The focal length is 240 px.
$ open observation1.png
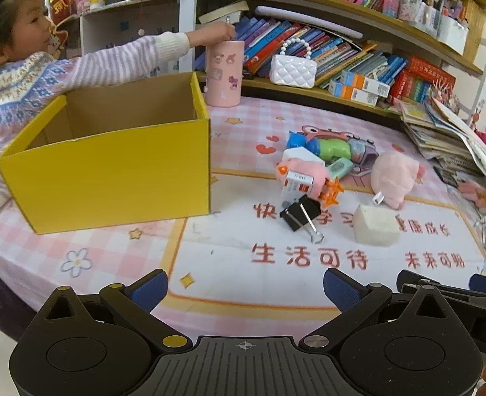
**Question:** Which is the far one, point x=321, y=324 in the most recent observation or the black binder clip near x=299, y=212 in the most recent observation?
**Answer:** The black binder clip near x=299, y=212 in the most recent observation.

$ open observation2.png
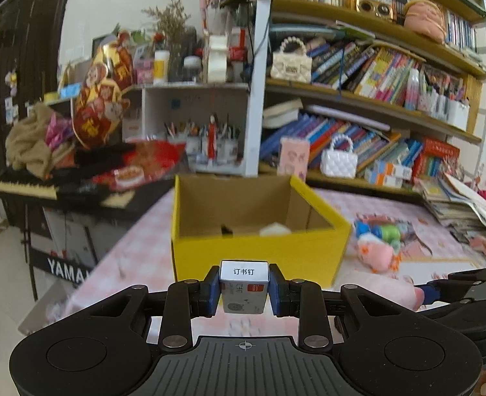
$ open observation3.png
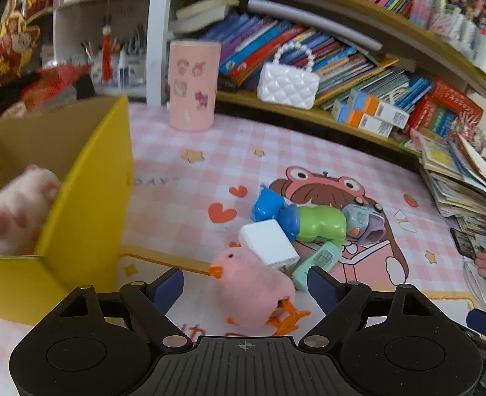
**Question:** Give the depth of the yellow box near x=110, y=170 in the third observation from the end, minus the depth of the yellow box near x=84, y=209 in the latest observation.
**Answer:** 6.8 centimeters.

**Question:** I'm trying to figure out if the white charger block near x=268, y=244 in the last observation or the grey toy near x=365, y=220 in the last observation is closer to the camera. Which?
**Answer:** The white charger block.

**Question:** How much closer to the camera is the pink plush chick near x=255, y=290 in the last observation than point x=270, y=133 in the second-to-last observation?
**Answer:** 64.3 centimeters.

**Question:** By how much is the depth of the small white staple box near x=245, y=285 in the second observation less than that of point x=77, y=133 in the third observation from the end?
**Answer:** 22.4 centimeters.

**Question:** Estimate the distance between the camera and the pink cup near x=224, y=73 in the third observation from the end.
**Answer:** 48.3 centimeters.

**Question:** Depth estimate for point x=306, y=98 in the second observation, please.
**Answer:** 76.1 centimeters.

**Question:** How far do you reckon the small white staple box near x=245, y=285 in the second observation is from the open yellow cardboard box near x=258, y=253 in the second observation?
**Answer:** 16.0 centimeters.

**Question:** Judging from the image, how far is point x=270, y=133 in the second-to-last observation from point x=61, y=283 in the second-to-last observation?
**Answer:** 116.4 centimeters.

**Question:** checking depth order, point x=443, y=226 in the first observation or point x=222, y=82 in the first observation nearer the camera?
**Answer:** Point x=443, y=226 in the first observation.

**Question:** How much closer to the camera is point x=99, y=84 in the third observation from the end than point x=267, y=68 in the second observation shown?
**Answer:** 34.7 centimeters.

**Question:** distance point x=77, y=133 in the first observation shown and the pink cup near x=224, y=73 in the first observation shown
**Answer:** 32.7 centimeters.

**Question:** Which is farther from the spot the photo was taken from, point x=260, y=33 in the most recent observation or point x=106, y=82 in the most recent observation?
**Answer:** Point x=106, y=82 in the most recent observation.

